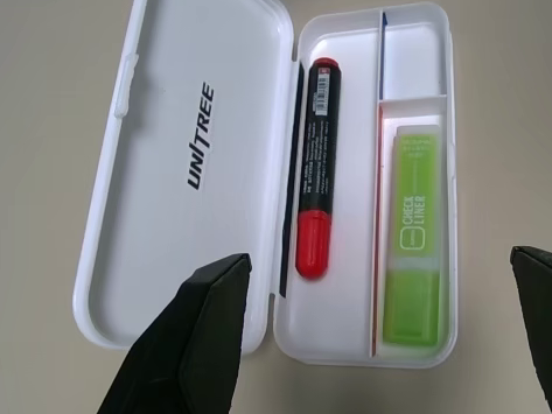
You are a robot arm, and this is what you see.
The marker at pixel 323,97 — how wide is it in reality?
0.7 in
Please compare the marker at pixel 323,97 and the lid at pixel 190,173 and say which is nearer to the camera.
The lid
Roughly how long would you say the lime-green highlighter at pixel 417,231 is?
4.5 in
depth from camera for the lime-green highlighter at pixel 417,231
9.0 in
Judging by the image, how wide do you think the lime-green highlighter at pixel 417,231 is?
1.0 in
